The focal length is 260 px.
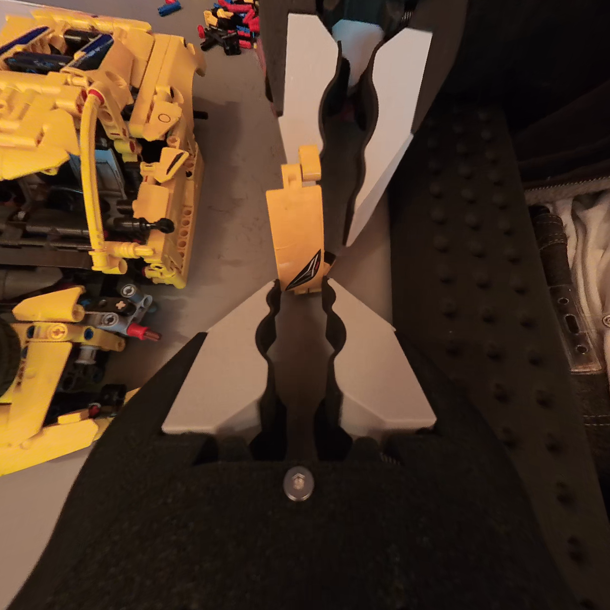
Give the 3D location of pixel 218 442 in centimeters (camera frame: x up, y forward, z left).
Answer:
(-3.4, 6.3, 2.1)

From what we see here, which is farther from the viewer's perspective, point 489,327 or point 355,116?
point 355,116

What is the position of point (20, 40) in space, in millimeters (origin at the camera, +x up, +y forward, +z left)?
(138, 134, 149)

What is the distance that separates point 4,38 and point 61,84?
92mm

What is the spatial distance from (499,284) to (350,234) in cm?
9.8

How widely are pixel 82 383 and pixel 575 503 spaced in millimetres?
241

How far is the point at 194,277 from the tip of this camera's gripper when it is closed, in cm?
7.2

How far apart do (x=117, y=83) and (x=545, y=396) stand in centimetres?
28.5

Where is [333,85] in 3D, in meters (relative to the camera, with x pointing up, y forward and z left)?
(0.109, 0.127, -0.014)

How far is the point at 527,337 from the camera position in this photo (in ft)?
0.486

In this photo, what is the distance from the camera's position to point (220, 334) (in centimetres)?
9.3

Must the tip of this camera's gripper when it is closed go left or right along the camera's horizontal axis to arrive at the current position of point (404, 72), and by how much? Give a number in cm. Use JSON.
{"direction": "right", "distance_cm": 4.8}

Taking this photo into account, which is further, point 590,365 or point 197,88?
point 197,88

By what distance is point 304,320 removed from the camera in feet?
0.528

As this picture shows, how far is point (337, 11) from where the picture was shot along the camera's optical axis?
121mm

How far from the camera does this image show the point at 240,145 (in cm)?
20.4

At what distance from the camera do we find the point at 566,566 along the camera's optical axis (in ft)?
0.369

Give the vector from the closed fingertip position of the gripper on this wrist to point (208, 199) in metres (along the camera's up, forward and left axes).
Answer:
(0.061, 0.031, 0.069)

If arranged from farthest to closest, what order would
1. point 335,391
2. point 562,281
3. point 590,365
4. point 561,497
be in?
1. point 562,281
2. point 590,365
3. point 561,497
4. point 335,391

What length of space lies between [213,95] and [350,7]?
0.143m

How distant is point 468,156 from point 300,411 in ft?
0.720

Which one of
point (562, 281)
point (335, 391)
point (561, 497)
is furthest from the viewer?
point (562, 281)

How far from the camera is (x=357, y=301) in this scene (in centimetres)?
11.2

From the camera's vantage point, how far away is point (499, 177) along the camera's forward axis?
0.189 meters

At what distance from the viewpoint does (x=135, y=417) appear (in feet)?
0.214

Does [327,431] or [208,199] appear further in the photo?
[208,199]

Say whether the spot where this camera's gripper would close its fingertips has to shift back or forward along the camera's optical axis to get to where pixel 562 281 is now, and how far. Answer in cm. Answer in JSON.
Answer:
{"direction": "forward", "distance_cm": 5.1}
